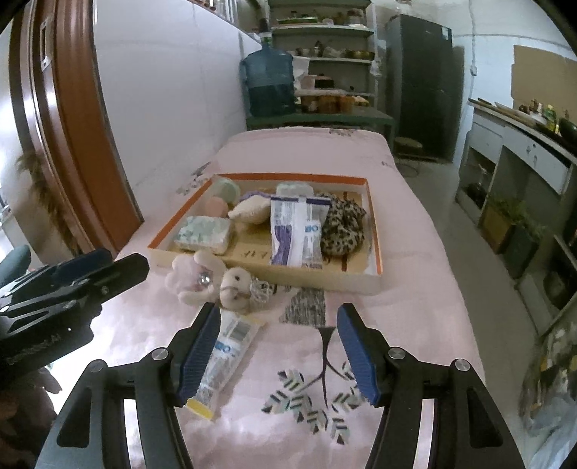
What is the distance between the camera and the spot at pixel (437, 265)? Depth: 0.270 m.
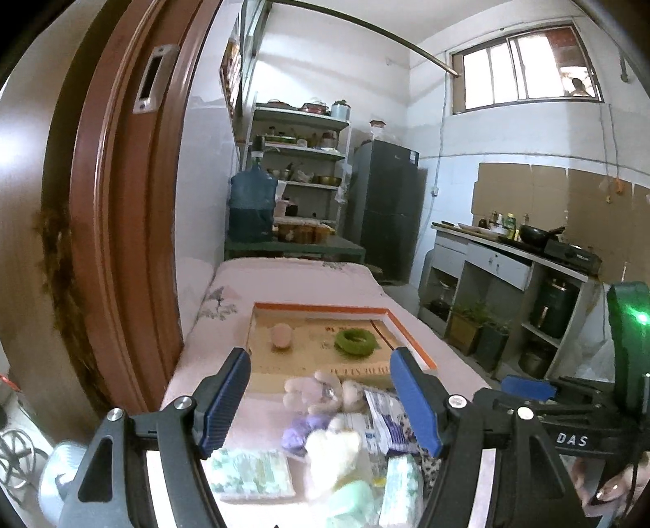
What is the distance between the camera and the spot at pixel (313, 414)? Depth: 0.252 m.
